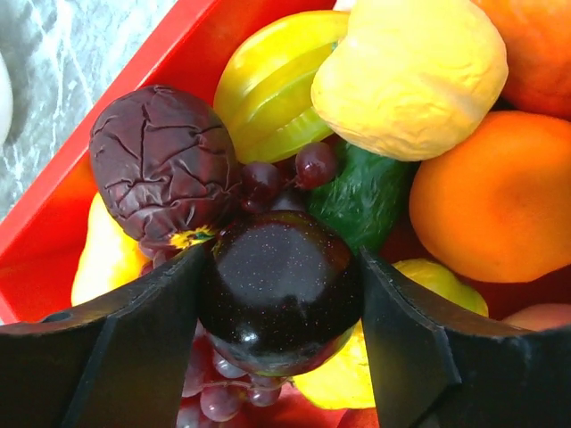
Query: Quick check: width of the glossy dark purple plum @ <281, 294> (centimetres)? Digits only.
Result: 6.0
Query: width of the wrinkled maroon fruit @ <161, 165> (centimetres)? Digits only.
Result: 5.7
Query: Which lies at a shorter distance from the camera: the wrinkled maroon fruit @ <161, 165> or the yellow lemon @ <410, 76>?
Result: yellow lemon
